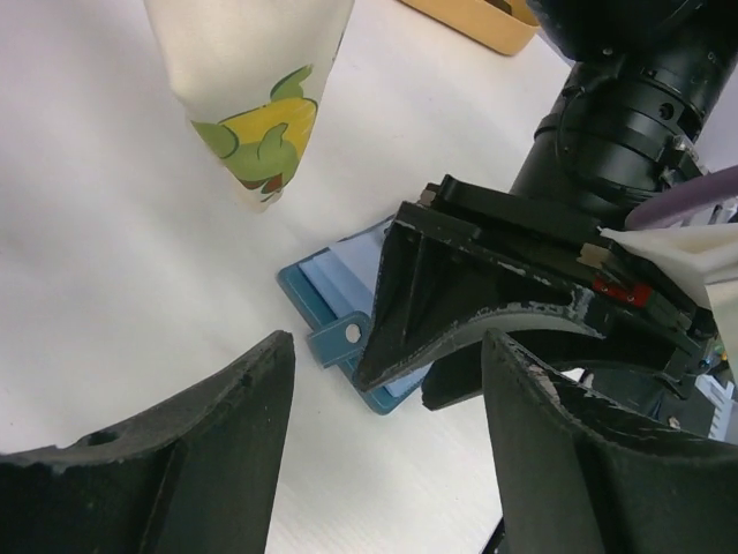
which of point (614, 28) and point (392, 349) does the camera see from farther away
point (392, 349)
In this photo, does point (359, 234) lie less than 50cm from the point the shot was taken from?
yes
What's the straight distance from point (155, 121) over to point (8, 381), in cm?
17.3cm
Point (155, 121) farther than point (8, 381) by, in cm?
9.6cm
